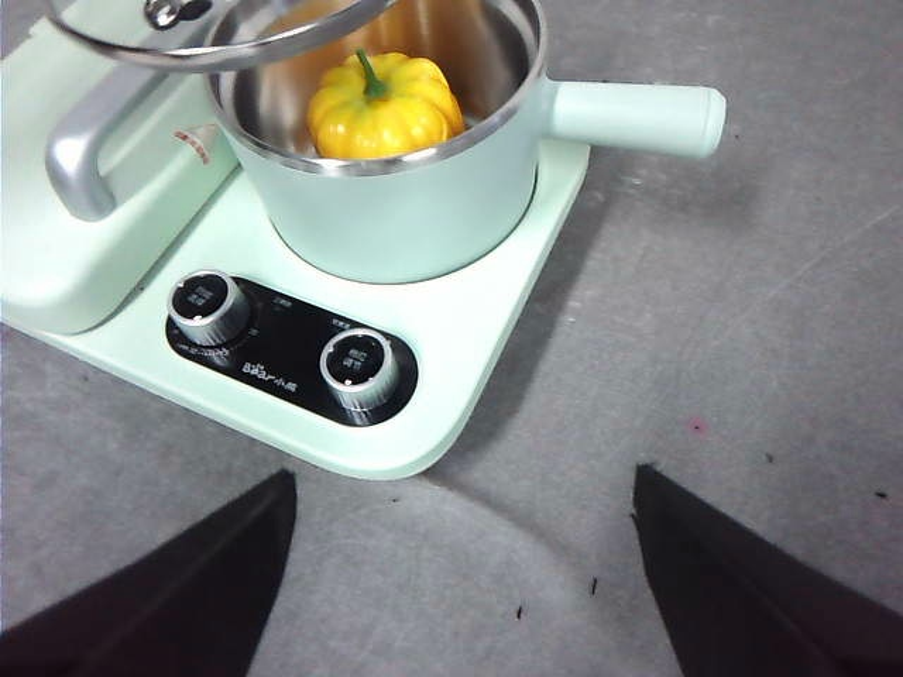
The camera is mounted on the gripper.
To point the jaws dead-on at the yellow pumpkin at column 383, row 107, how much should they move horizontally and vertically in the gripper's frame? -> left 40 millimeters, then up 63 millimeters
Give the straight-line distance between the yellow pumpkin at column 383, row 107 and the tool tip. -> 245 millimeters
